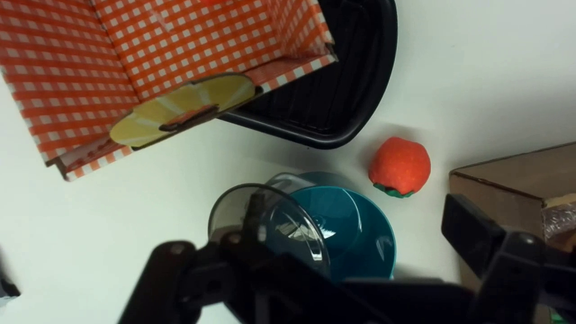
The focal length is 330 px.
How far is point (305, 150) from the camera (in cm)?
32.7
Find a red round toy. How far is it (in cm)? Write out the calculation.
Position in the image: (401, 164)
Endpoints: (375, 152), (426, 182)
Size in pixels = √((426 − 375)² + (182 − 152)²) = 59 px
Actual size ≈ 5.1 cm
Depth = focal length × actual size / size in pixels = 330 × 5.1 / 59 = 28.5 cm
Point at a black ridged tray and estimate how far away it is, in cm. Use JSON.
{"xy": [310, 110], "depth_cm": 32.0}
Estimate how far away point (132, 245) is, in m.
0.341
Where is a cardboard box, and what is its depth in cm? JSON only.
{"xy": [495, 203], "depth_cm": 25.9}
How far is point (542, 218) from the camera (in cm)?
21.7
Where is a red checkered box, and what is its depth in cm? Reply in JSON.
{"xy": [193, 54], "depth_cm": 27.3}
